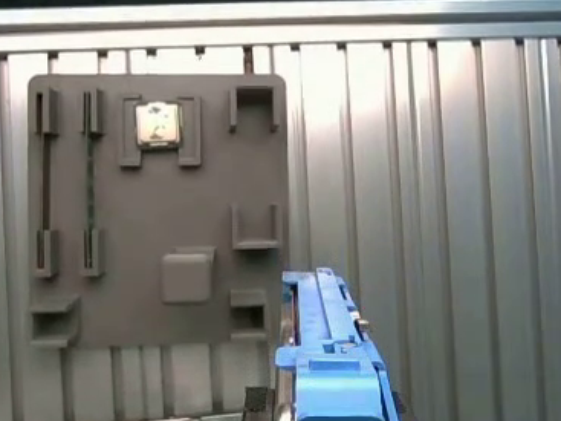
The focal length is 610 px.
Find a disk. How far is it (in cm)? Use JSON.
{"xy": [332, 394], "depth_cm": 11.5}
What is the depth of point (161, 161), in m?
0.486
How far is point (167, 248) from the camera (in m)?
0.486
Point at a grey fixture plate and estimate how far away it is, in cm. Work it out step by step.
Pixel: (158, 210)
Endpoints: (158, 77), (158, 343)
Apparent span = 343 - 77 = 266 px
Actual span ≈ 21.4 cm
Distance = focal length * actual span / apparent span = 610 * 21.4 / 266 = 49.1 cm
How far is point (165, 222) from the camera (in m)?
0.486
